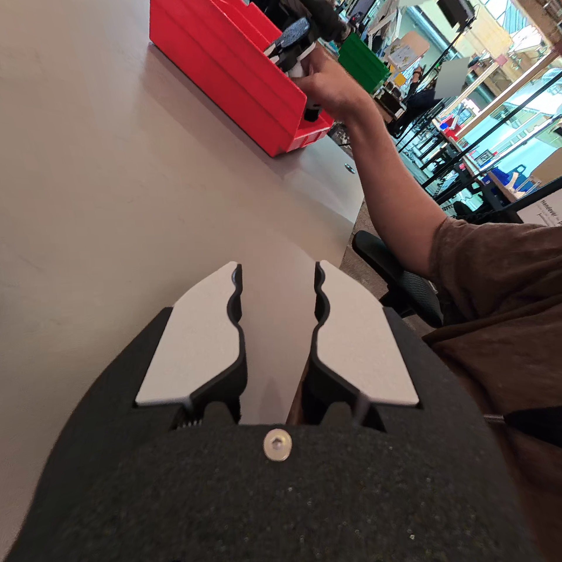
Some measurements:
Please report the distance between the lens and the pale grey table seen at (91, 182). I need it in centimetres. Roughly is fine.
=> It's 20 centimetres away.
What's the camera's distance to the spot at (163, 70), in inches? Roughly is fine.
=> 14 inches or so.
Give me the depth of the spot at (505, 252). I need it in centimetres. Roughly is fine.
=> Depth: 34 centimetres.
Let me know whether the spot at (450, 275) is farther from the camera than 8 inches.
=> Yes.
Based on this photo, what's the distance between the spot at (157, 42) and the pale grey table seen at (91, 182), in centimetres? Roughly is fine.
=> Estimated: 33 centimetres.
